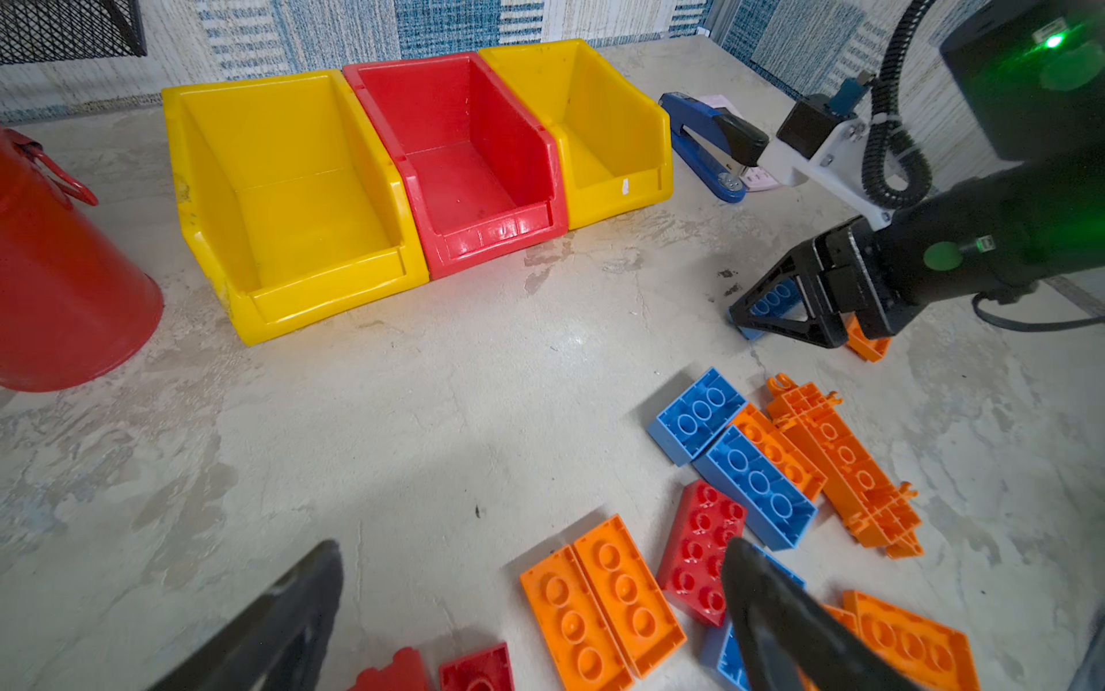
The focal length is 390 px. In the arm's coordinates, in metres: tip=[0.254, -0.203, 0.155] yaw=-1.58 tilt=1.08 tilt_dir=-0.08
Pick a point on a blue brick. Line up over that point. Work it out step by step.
Blue brick: at (692, 421)
Spot straight below the gripper: (494, 594)
Offset right in the image ≈ 0.126 m
Offset up in the image ≈ 0.089 m
Image right, in the arm's axes = (cos(yaw), sin(yaw)) = (cos(-1.58), sin(-1.58)) = (-0.009, -1.000)
Image up, in the arm's axes = (-sin(yaw), cos(yaw)) = (1.000, -0.009)
Move = offset right × image right + offset up × image up = 0.126 × (-0.009, -1.000) + 0.089 × (1.000, -0.009) = (0.088, -0.127) m
Goal = tip + move = (0.254, -0.203) + (0.088, -0.127) = (0.342, -0.330) m
Length of the move = √(0.088² + (-0.127)²) = 0.155 m
Lined up before moving (within 0.02 m)? 0.155 ≥ 0.02, so no
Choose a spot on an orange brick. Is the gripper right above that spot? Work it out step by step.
Orange brick: at (642, 622)
Spot straight below the gripper: (494, 594)
Offset right in the image ≈ 0.079 m
Offset up in the image ≈ -0.013 m
Image right, in the arm's axes = (cos(yaw), sin(yaw)) = (cos(-1.58), sin(-1.58)) = (-0.009, -1.000)
Image up, in the arm's axes = (-sin(yaw), cos(yaw)) = (1.000, -0.009)
Move = offset right × image right + offset up × image up = 0.079 × (-0.009, -1.000) + (-0.013) × (1.000, -0.009) = (-0.014, -0.079) m
Goal = tip + move = (0.254, -0.203) + (-0.014, -0.079) = (0.240, -0.282) m
Length of the move = √((-0.014)² + (-0.079)²) = 0.080 m
Lined up (within 0.02 m)? 0.080 ≥ 0.02, so no
